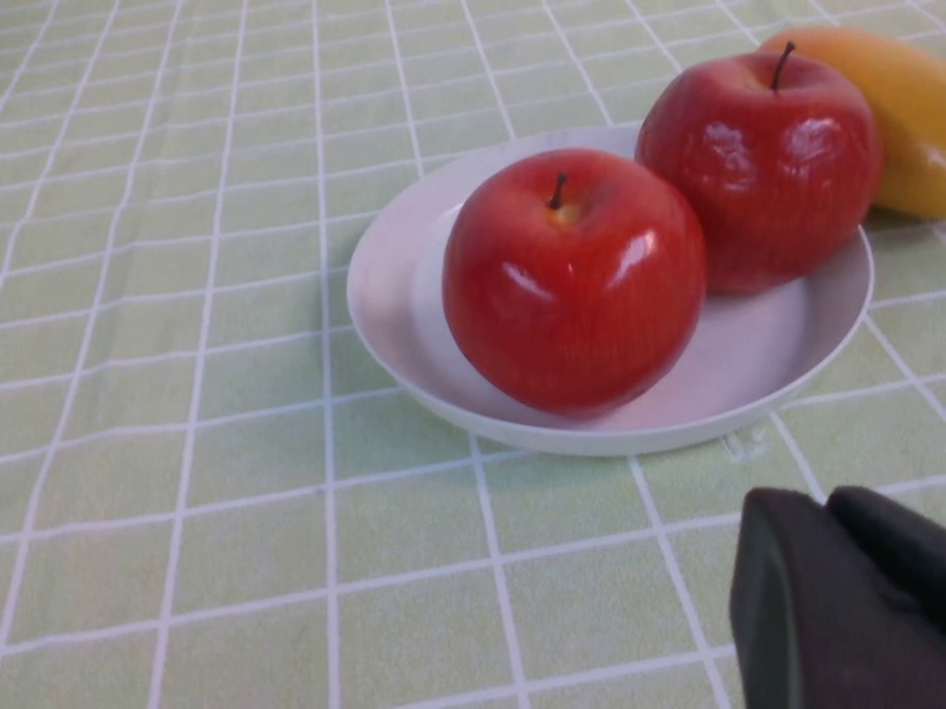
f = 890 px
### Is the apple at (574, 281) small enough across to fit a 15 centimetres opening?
yes

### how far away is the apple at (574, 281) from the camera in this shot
Depth: 24.3 centimetres.

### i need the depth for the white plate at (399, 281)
35.6 centimetres from the camera.

